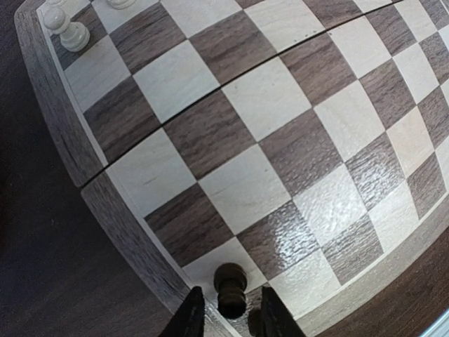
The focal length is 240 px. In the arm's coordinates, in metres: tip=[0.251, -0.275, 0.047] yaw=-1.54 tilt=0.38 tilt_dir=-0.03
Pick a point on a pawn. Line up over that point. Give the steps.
Pawn: at (74, 34)
Where the gripper would land: (233, 297)
Gap right in the picture ≈ -0.078 m
Gap up in the picture ≈ 0.121 m
Picture right, in the arm's axes = (cos(yaw), sin(yaw)) = (cos(-1.54), sin(-1.54)) = (0.031, -1.000)
Picture up, in the arm's axes = (-sin(yaw), cos(yaw)) = (1.000, 0.031)
Move = gap right * picture right + gap up * picture up = -0.078 * (0.031, -1.000) + 0.121 * (1.000, 0.031) = (0.119, 0.082) m
New position = tip + move = (0.251, -0.275) + (0.119, 0.082) = (0.370, -0.193) m
Distance to move = sqrt(0.119^2 + 0.082^2) = 0.145 m
Lined up to begin with (within 0.02 m)? 0.145 >= 0.02, so no
